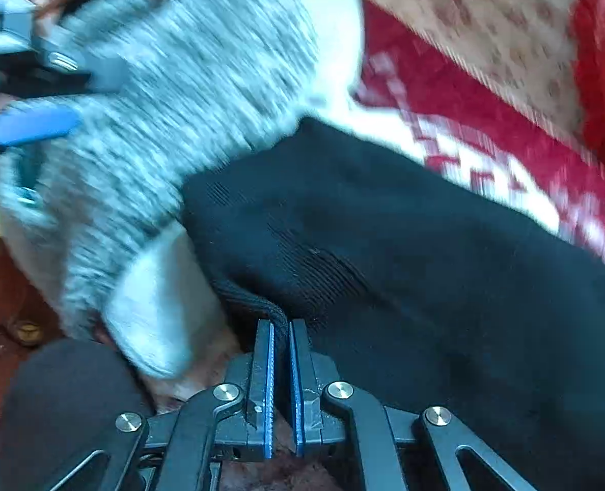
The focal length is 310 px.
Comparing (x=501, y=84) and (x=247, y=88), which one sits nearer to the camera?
(x=247, y=88)

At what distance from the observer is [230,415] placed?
0.068m

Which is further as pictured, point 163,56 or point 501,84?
point 501,84

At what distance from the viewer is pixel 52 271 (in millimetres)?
203

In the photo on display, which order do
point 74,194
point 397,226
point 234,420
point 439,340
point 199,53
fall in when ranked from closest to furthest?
point 234,420
point 439,340
point 397,226
point 74,194
point 199,53

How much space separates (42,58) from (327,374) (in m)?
0.132

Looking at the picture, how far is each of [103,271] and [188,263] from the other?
0.064 metres

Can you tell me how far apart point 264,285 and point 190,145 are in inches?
4.39

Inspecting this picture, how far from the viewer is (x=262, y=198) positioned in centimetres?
15.0

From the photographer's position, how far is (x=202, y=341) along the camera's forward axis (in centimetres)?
15.1

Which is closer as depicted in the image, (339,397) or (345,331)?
(339,397)

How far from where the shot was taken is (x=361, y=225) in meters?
0.135

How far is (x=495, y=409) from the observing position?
0.278ft

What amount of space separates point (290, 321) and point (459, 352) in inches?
2.57

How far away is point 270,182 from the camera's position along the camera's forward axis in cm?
15.6

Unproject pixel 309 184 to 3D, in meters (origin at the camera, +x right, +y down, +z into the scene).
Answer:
(0.004, -0.030, 0.152)

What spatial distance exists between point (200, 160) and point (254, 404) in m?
0.157

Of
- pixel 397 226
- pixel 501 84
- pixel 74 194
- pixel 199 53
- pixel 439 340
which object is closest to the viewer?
pixel 439 340

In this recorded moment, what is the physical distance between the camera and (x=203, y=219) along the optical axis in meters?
0.144

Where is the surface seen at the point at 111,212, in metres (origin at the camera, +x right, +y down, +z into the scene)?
(-0.112, -0.020, 0.161)

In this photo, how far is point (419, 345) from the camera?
10.6 cm

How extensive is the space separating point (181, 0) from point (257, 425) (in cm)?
24.7

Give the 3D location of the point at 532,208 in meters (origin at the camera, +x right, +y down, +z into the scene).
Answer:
(0.149, -0.024, 0.162)
